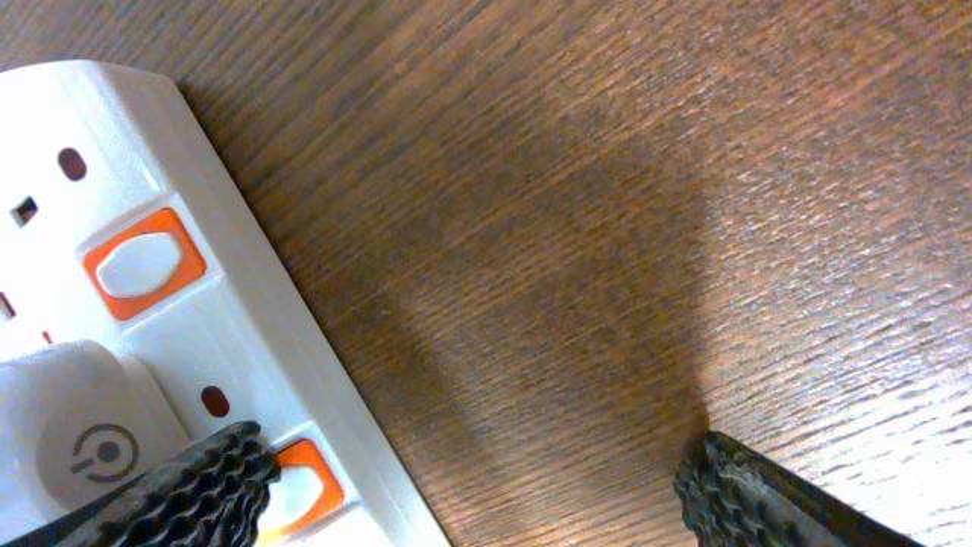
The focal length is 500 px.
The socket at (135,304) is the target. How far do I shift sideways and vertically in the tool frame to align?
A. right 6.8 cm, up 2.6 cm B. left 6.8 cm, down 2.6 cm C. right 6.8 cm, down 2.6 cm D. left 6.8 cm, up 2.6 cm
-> D.
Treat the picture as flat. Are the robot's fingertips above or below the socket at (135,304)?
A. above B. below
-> B.
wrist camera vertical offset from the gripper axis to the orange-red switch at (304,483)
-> down 0.8 cm
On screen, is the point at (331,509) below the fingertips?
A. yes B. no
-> A.
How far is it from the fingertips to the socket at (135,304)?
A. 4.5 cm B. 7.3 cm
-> B.
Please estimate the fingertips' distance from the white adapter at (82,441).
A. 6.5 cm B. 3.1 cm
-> A.
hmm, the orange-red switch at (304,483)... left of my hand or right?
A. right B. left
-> B.
